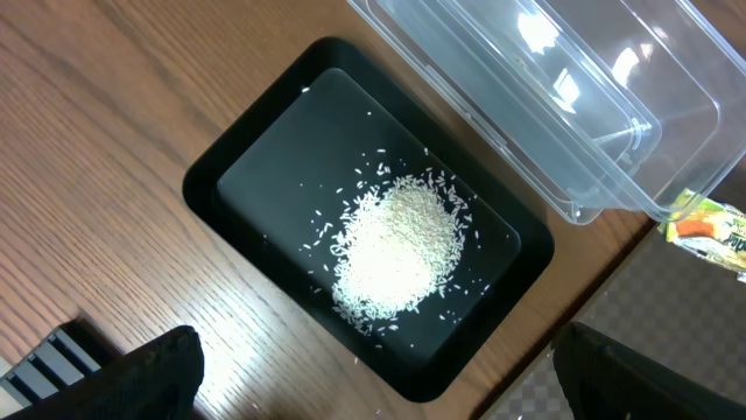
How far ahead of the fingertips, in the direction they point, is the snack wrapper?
0.243 m or so.
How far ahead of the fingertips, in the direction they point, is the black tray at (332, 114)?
0.281 m or so.
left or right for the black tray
My answer: left.
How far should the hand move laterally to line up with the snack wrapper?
Estimate: 0.319 m right.
